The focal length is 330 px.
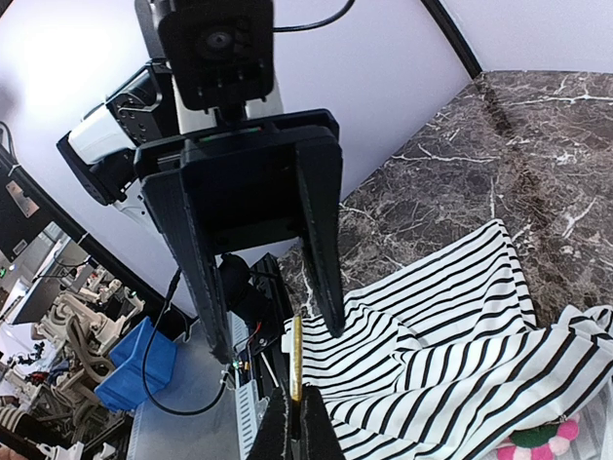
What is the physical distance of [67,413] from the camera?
2.26m

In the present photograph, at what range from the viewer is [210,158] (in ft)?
0.44

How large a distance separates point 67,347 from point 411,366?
2893mm

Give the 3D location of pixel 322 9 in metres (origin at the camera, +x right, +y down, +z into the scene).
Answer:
(0.038, -0.490, 0.632)

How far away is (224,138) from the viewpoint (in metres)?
0.15

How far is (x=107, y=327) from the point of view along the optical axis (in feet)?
3.85

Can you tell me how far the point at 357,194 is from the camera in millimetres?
713

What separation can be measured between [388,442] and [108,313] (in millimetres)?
1282

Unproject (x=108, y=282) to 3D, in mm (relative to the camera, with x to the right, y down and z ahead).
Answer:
(-771, 204, 1135)

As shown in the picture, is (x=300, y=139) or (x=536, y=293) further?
(x=536, y=293)

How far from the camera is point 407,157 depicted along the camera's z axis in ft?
2.20

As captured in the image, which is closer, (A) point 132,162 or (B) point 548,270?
(B) point 548,270

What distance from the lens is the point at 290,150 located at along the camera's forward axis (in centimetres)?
14.1

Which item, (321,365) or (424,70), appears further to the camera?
(424,70)

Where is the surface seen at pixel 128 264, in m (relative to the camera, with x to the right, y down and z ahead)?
(-0.437, 0.085, 0.736)

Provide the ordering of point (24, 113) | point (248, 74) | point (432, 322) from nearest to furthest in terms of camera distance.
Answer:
point (248, 74) → point (432, 322) → point (24, 113)

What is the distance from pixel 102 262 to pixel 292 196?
73.7cm

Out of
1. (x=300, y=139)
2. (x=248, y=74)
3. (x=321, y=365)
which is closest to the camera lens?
(x=248, y=74)

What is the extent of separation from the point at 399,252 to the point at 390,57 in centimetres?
48.9

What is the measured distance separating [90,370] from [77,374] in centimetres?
10.8

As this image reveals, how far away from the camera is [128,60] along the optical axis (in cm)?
57.8

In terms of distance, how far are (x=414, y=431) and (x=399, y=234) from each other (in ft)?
1.09

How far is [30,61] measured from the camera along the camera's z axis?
0.51 meters
